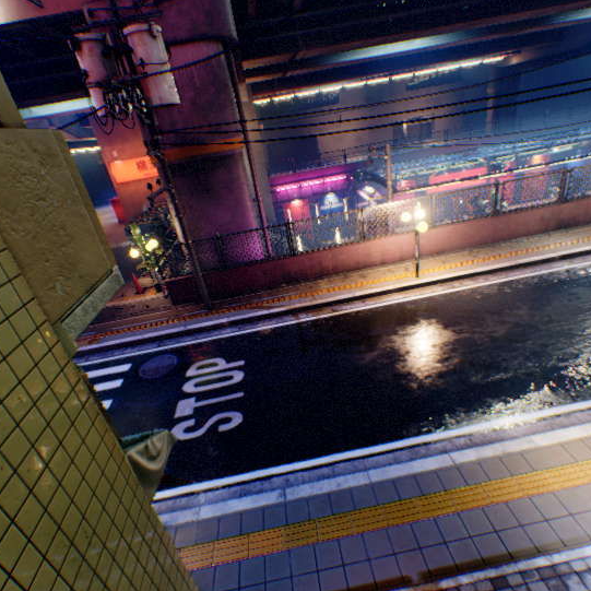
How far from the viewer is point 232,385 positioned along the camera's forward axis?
8.59 m

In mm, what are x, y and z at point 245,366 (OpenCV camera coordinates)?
(-1318, 1889, 9194)

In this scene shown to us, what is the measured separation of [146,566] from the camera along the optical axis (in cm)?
240

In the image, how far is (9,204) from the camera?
1907mm

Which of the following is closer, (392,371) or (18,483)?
(18,483)

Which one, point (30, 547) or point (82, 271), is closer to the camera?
point (30, 547)

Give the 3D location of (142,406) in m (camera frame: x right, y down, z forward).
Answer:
(-3.68, 2.70, 8.40)

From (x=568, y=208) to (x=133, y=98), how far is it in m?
14.7

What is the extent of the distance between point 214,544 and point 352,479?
7.43 feet

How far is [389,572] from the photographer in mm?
4321

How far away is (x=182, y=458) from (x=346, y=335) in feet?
16.7

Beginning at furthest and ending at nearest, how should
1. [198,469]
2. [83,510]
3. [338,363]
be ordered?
[338,363], [198,469], [83,510]

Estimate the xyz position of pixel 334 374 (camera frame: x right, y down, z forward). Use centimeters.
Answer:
(95, 189, 830)

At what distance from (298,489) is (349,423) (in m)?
1.77

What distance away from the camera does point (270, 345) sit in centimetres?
989

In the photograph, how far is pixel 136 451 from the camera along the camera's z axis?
9.02ft

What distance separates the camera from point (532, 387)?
6.92 metres

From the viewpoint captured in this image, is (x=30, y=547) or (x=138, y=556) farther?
(x=138, y=556)

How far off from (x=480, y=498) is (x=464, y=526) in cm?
50

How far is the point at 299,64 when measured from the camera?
19.8 m

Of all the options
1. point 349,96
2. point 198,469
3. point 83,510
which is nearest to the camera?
point 83,510

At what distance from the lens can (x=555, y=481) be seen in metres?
4.98

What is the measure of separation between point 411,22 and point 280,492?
18171 mm
